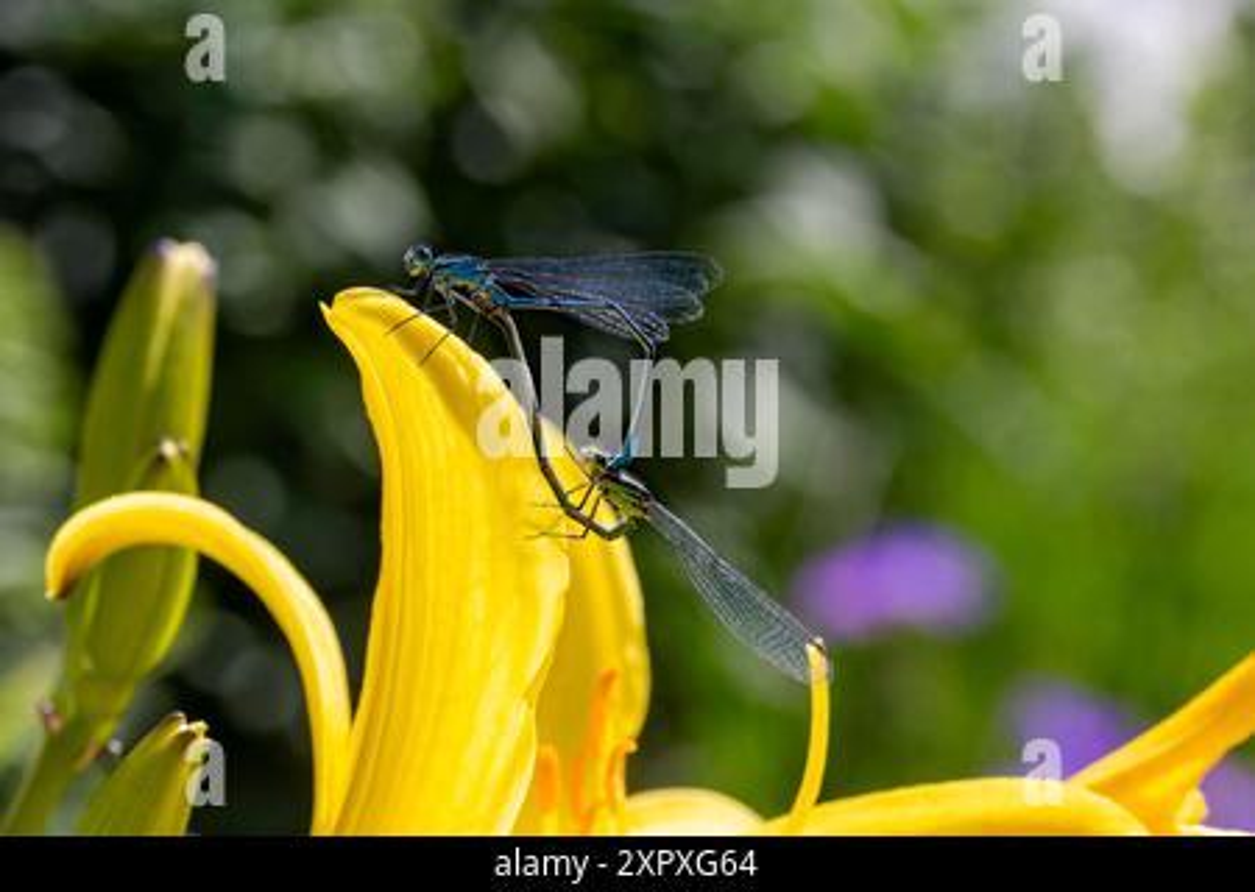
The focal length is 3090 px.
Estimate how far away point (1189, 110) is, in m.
0.71
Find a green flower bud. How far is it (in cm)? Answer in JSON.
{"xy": [138, 461], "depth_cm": 25.8}
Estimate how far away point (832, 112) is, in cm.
57.5
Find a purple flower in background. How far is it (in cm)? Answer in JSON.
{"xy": [896, 583], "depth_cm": 60.1}
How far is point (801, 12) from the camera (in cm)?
57.5
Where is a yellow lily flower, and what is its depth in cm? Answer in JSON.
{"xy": [422, 597], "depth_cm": 22.9}
